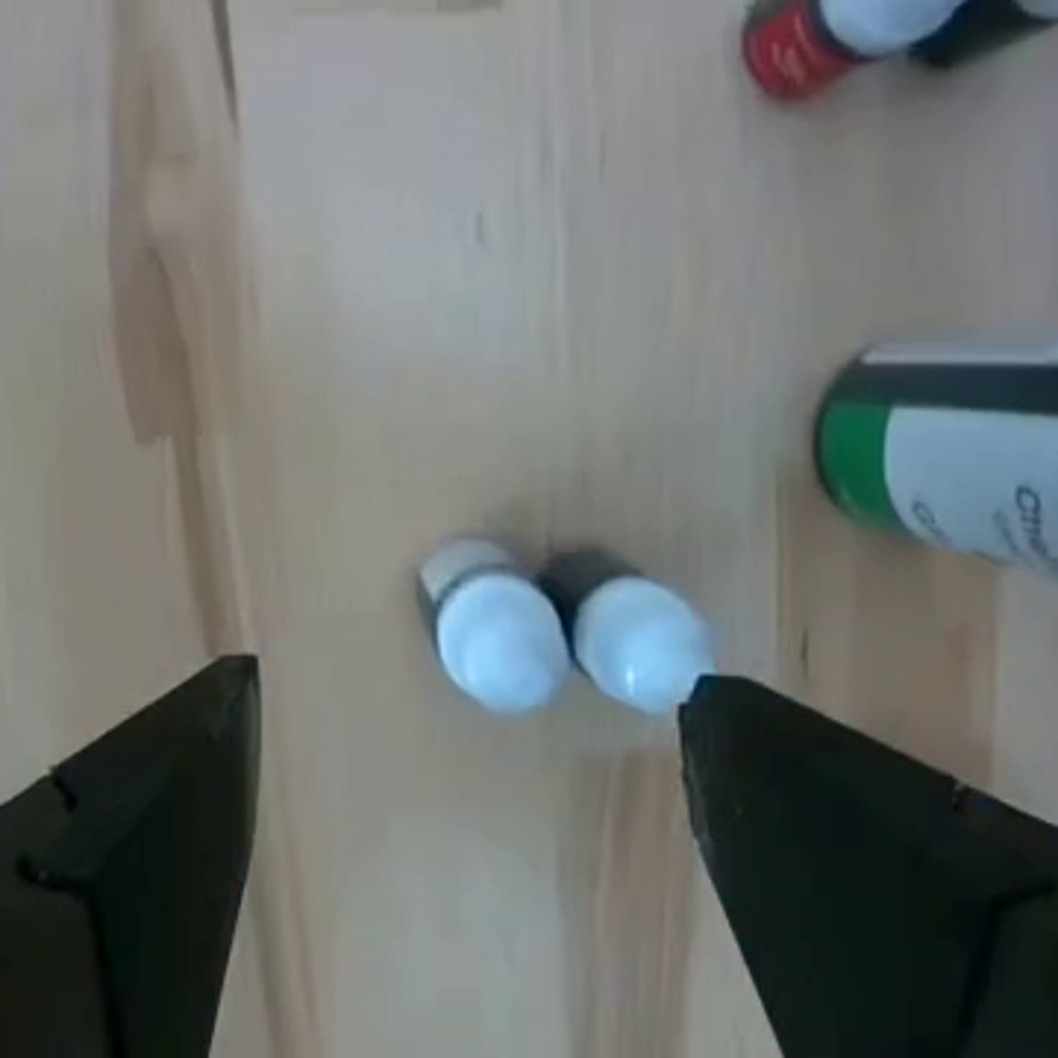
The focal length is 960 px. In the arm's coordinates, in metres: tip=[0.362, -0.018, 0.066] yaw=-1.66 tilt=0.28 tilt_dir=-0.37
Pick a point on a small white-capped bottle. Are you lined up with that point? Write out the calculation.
Small white-capped bottle: at (495, 627)
Spot straight below the gripper: (452, 655)
Error right in the image ~ 0.007 m
Error up in the image ~ 0.004 m
Image right, in the arm's axes = (cos(yaw), sin(yaw)) = (cos(-1.66), sin(-1.66)) = (-0.089, -0.996)
Image up, in the arm's axes = (-sin(yaw), cos(yaw)) = (0.996, -0.089)
Move = error right * image right + error up * image up = 0.007 * (-0.089, -0.996) + 0.004 * (0.996, -0.089) = (0.003, -0.007) m
Goal = tip + move = (0.362, -0.018) + (0.003, -0.007) = (0.365, -0.025) m
Distance to move = sqrt(0.003**2 + (-0.007)**2) = 0.008 m
Lined up (within 0.02 m)? 0.008 < 0.02, so yes
